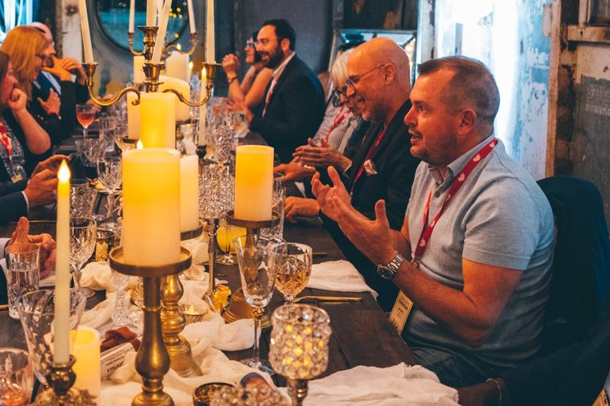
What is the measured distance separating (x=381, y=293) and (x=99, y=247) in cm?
122

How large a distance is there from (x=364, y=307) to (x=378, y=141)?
1.51m

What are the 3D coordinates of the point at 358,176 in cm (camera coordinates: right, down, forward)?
(25, -14, 372)

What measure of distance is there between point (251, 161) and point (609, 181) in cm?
221

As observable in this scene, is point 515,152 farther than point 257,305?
Yes

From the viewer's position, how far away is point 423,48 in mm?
7106

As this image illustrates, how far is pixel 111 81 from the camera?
8.69 metres

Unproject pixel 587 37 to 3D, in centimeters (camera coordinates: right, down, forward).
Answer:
(127, -77, 354)

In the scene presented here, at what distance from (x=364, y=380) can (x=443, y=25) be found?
192 inches

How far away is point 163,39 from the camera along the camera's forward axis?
2629 mm

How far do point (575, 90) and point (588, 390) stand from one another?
2054 millimetres

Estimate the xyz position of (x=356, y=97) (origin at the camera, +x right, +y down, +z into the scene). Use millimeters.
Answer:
(243, -521, 3651)

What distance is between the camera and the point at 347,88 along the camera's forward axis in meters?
3.76

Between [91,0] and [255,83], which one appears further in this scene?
[91,0]

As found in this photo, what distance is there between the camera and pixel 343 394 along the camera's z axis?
166cm

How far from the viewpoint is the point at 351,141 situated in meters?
4.47

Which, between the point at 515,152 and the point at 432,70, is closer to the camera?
the point at 432,70

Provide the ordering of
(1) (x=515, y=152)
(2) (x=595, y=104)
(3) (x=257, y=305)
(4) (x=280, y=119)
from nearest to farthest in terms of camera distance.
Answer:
(3) (x=257, y=305) < (2) (x=595, y=104) < (1) (x=515, y=152) < (4) (x=280, y=119)

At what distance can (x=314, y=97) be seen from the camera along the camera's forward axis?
5491 millimetres

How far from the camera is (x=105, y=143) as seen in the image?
2.96 meters

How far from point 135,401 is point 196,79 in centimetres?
514

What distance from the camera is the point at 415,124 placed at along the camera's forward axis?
2.45 metres

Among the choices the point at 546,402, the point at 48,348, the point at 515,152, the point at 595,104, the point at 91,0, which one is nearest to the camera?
the point at 48,348
